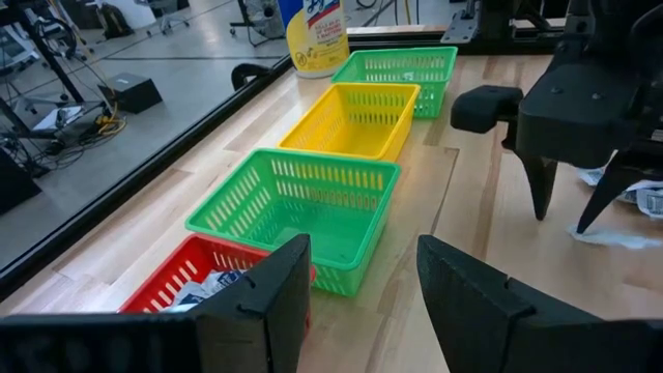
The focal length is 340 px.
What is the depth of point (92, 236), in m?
0.37
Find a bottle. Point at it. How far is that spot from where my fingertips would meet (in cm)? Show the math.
Where the fingertips would meet: pixel (365, 248), depth ≈ 11.0 cm
Bottle: pixel (314, 17), depth ≈ 53.5 cm
Ahead = object depth - fingertip depth = 53.5 - 11.0 = 42.5 cm
Right of the fingertips ≈ -4.2 cm
Down from the fingertips ≈ -29.5 cm
Straight-line distance = √(ahead² + right² + down²) = √(42.5² + (-4.2)² + (-29.5)²) = 51.9 cm
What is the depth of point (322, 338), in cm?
23.8
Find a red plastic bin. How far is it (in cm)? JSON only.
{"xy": [205, 254], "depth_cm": 26.2}
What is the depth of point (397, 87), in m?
0.40
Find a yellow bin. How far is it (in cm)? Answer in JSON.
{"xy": [355, 124], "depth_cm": 44.4}
